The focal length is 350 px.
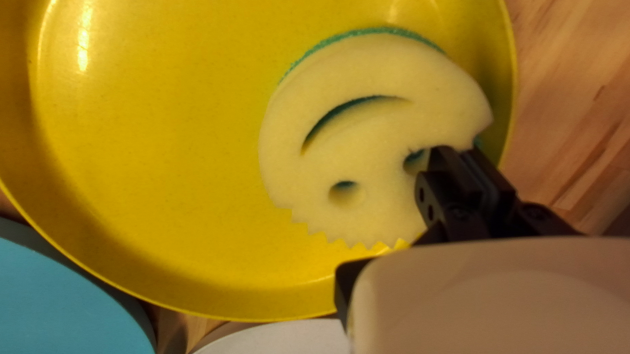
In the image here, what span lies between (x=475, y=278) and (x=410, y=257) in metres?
0.013

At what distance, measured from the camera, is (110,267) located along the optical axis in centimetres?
21.0

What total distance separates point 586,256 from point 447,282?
32mm

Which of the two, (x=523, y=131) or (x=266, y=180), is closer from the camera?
(x=266, y=180)

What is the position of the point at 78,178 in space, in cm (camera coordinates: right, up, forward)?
(-13.1, -0.2, 19.5)

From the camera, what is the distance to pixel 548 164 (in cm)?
20.8

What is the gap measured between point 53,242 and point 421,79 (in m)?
0.204

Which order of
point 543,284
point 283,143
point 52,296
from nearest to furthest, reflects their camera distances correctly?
point 543,284 < point 283,143 < point 52,296

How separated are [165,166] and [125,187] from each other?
0.029 meters

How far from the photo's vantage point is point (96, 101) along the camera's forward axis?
173 mm

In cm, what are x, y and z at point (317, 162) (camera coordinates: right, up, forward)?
(0.3, 0.6, 15.2)

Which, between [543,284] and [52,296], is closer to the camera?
[543,284]

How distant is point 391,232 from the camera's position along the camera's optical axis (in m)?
0.173

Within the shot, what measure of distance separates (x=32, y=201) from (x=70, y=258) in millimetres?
37

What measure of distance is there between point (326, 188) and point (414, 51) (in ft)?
0.222

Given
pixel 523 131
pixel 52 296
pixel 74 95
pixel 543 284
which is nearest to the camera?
pixel 543 284

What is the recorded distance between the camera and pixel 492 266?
7.3 centimetres

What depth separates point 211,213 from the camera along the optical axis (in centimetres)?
21.2

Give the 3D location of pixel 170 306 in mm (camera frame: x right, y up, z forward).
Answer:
(-90, -84, 221)

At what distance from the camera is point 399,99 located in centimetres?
14.3

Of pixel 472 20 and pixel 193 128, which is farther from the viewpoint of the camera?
pixel 193 128

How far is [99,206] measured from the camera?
0.205 metres

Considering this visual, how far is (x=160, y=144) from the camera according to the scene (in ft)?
0.612
